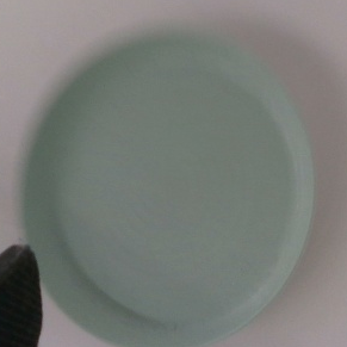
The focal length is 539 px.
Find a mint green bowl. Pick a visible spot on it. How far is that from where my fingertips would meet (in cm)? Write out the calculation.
Where the fingertips would meet: pixel (203, 289), depth: about 11.9 cm
Mint green bowl: pixel (172, 190), depth: about 35.3 cm
Ahead = object depth - fingertip depth = 35.3 - 11.9 = 23.4 cm
Right of the fingertips: about -0.7 cm
Down from the fingertips: about -0.2 cm
Distance = sqrt(ahead^2 + right^2 + down^2) = sqrt(23.4^2 + (-0.7)^2 + (-0.2)^2) = 23.4 cm
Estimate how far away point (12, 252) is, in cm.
11.2
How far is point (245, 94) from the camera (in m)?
0.351
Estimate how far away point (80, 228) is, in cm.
36.8
